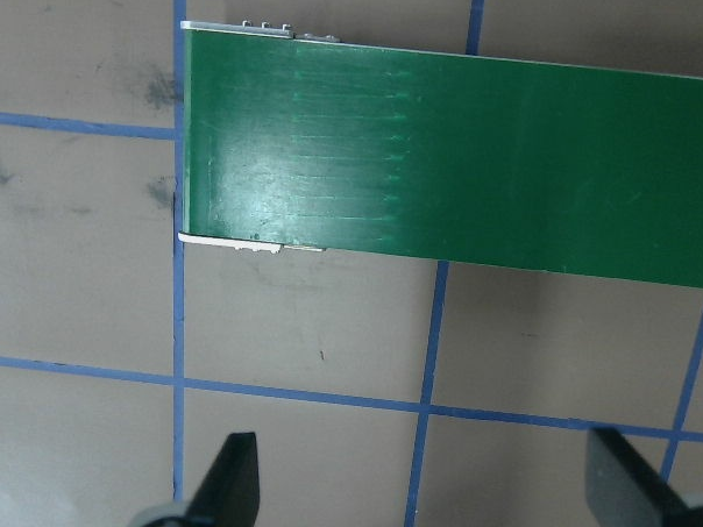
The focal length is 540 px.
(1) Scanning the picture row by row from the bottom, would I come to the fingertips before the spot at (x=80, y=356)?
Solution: yes
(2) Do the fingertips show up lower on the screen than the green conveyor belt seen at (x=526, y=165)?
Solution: yes
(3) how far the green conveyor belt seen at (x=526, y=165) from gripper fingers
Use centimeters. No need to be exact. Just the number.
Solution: 28
